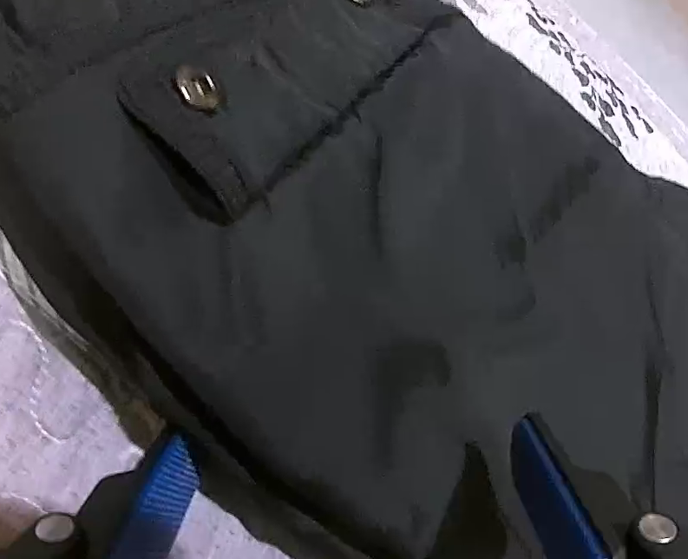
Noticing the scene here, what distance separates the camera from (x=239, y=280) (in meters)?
0.105

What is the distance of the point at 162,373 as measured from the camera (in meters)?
0.098

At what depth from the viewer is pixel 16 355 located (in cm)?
11.1

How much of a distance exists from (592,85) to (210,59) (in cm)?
38.5

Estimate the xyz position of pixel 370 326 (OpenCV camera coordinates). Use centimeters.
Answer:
(0.6, 1.1, 12.1)

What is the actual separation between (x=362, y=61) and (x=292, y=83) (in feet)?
0.098

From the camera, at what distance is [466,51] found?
187 mm

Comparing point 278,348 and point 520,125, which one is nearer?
point 278,348

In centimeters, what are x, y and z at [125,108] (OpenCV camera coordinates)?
(-4.6, -3.6, 10.1)

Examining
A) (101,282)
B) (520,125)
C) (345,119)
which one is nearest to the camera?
(101,282)

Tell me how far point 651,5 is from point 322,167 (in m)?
1.280

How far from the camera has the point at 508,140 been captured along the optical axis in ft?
0.597

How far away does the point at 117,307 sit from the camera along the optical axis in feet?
0.308

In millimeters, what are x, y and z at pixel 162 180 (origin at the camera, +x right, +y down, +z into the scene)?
(-37, -20, 102)

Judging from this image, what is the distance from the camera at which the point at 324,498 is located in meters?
0.101

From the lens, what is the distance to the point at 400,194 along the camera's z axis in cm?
14.1

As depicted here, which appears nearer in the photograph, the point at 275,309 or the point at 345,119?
the point at 275,309

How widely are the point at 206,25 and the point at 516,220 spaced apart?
113 millimetres

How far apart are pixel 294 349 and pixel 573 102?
34.2 cm

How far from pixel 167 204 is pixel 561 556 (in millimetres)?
99

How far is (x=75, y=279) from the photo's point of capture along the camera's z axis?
0.323 ft

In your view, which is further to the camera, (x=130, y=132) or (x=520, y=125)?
(x=520, y=125)

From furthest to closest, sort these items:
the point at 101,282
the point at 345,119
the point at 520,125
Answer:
1. the point at 520,125
2. the point at 345,119
3. the point at 101,282
